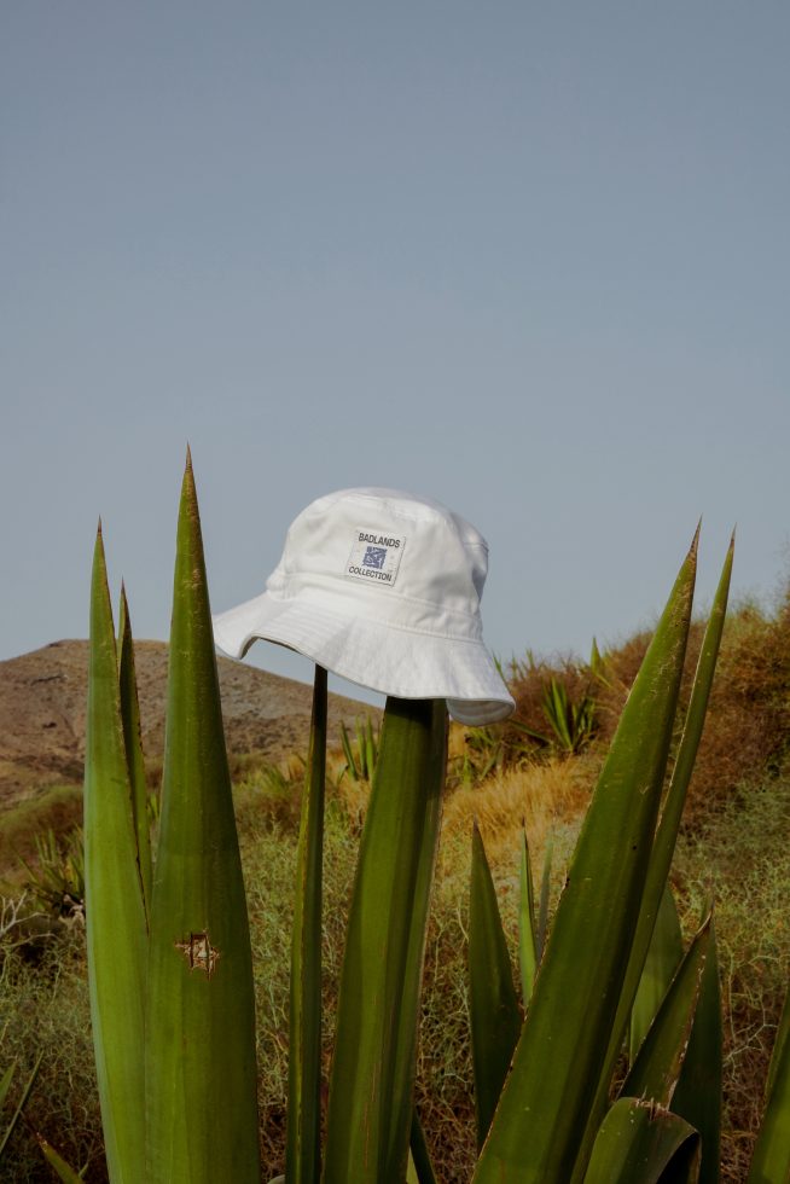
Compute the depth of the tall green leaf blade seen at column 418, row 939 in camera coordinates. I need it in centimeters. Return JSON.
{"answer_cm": 173.4}
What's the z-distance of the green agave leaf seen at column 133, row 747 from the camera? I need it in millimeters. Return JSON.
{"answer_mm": 1866}
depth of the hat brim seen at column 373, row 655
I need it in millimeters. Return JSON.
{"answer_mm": 1726}
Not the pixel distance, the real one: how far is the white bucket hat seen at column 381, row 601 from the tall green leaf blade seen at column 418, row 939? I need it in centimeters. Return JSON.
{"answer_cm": 34.8}
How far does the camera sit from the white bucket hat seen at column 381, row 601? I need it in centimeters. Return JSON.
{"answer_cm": 178.1}
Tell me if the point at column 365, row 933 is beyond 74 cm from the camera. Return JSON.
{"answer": true}
